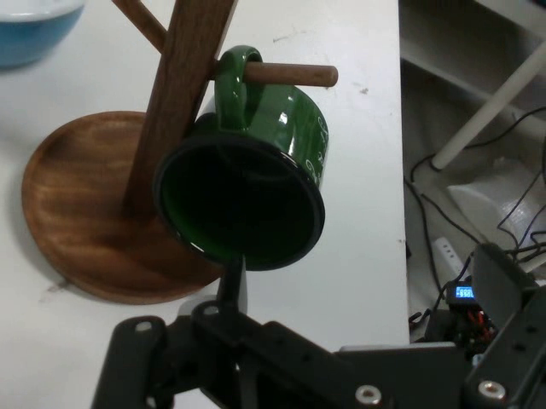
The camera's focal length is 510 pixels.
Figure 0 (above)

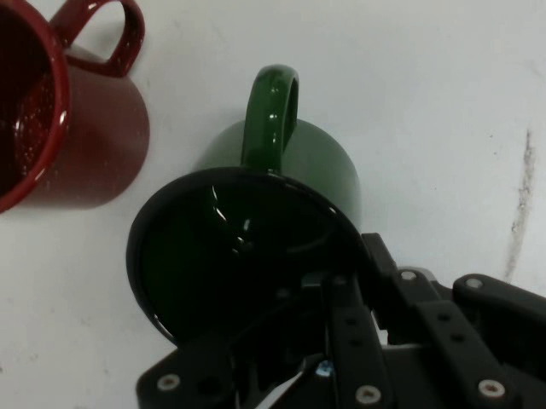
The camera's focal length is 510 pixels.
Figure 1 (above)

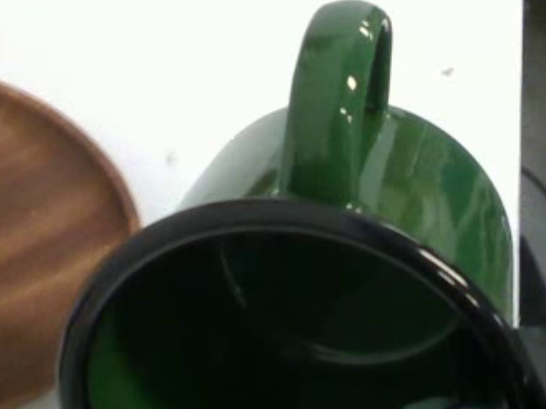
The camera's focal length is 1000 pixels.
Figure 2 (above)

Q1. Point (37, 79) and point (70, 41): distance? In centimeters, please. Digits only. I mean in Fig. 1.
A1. 7.6

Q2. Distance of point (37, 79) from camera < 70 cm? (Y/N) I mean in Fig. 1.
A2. Y

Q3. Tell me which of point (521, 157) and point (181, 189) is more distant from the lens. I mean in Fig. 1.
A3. point (521, 157)

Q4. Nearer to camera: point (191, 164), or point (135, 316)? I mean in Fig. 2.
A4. point (135, 316)

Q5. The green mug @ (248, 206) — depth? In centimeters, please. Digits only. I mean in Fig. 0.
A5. 34.1

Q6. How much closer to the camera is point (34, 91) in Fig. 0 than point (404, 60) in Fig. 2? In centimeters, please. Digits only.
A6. 16.2

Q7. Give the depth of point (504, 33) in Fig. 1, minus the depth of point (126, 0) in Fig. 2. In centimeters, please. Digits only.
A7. -23.3

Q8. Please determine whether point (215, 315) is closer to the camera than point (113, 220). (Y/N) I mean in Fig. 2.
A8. Y

